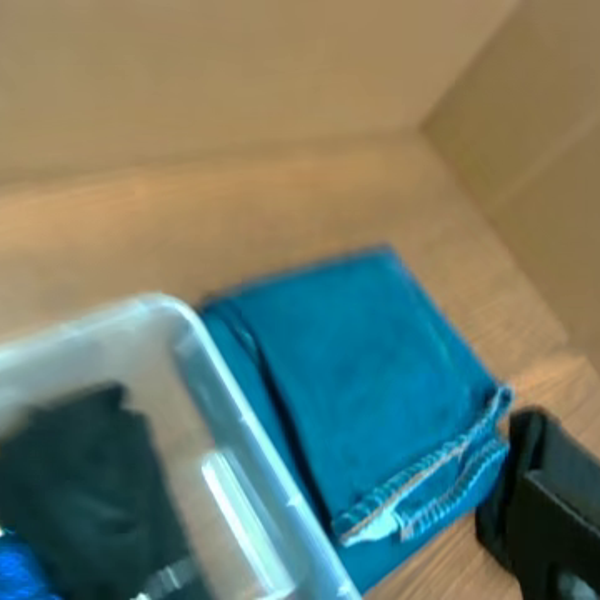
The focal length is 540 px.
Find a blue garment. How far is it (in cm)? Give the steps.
Position in the image: (377, 399)
Endpoints: (305, 270), (451, 521)
Size in the image = sqrt((451 - 305)^2 + (521 - 270)^2) = 290 px
Real size: about 25.6 cm
Distance = focal length * real size / size in the image = 540 * 25.6 / 290 = 47.7 cm
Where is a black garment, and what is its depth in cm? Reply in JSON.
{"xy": [77, 477], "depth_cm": 28.8}
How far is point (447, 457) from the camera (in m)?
0.474
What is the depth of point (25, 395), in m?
0.295
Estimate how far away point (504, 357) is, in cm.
66.9
